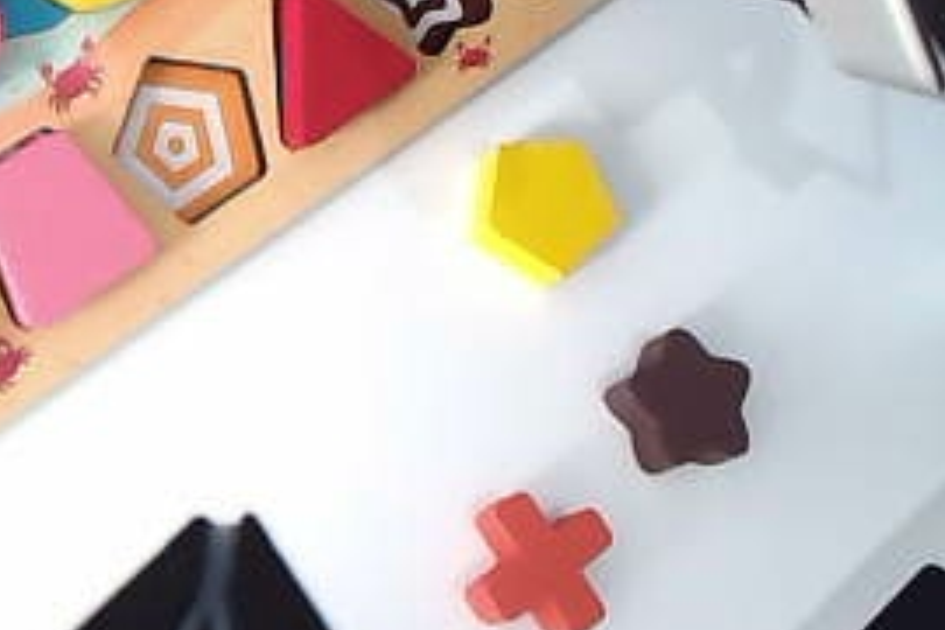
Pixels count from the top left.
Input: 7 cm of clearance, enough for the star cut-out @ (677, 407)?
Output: Yes
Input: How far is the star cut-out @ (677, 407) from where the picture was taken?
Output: 37.2 cm
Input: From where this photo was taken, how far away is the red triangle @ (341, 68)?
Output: 35.7 cm
